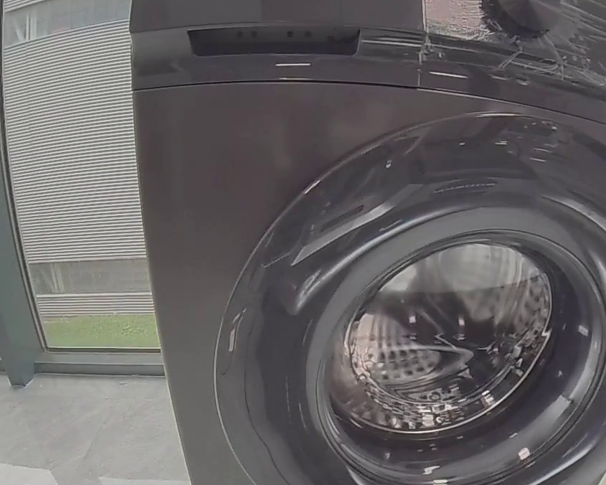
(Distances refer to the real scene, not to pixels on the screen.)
A straight line from the point at (191, 87) to the point at (189, 447) would be 342 millimetres long.
The camera is separated from the point at (538, 285) by 327 millimetres.
The point at (347, 102) is at a depth of 267 millimetres.
The point at (305, 299) lies at roughly 277 millimetres from the camera.
For the point at (189, 447) versus the point at (264, 382), closer to the camera is the point at (264, 382).
The point at (150, 67) is at a depth of 261 millimetres.
The Euclidean distance from the point at (538, 285) to the point at (347, 102) measures 249 millimetres.
Straight-line distance, the point at (150, 67) to the point at (305, 299): 210 millimetres.
